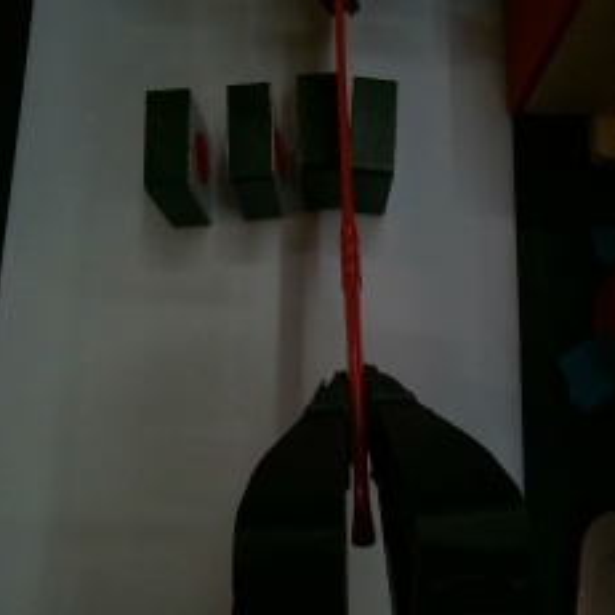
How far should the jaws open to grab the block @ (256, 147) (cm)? 1.6 centimetres.
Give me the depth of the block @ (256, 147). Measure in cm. 16.1 centimetres.
